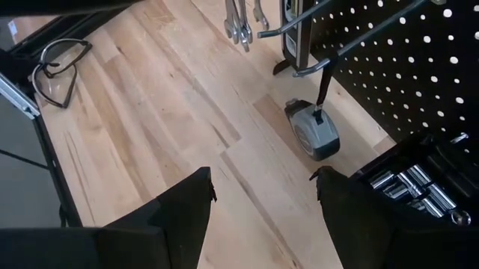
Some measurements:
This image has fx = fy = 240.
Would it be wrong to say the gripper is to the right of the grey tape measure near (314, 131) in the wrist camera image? yes
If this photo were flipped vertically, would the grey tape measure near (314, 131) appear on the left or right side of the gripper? right
